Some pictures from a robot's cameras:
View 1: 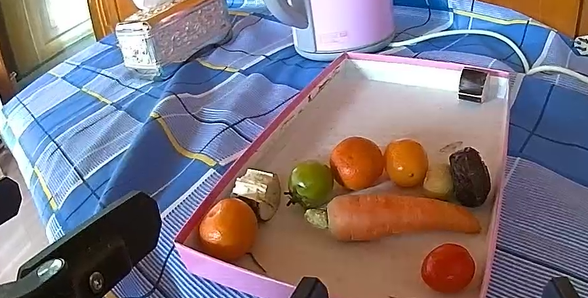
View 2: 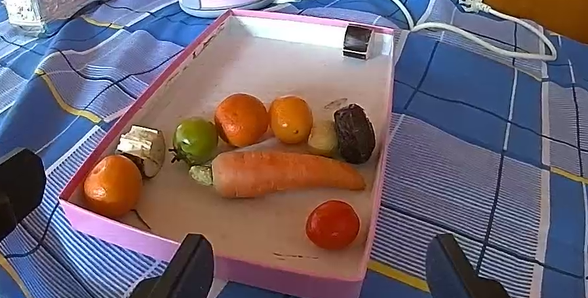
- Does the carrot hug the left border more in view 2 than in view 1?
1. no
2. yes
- 2. yes
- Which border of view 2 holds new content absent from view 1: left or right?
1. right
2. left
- 1. right
